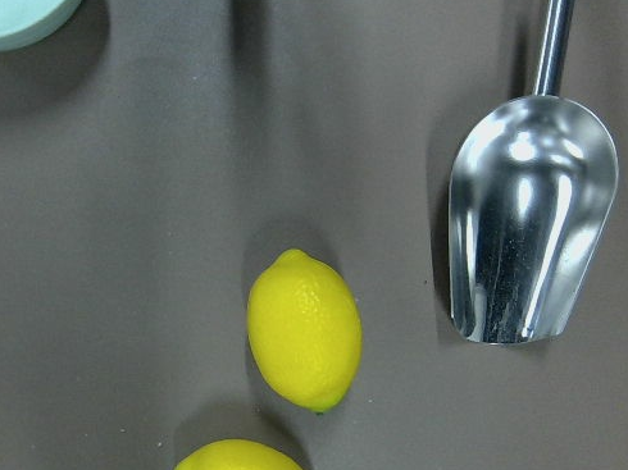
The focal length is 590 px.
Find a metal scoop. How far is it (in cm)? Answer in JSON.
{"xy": [532, 187], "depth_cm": 35.4}
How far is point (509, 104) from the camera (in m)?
0.337
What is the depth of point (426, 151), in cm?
38.2
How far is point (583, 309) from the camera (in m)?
0.380
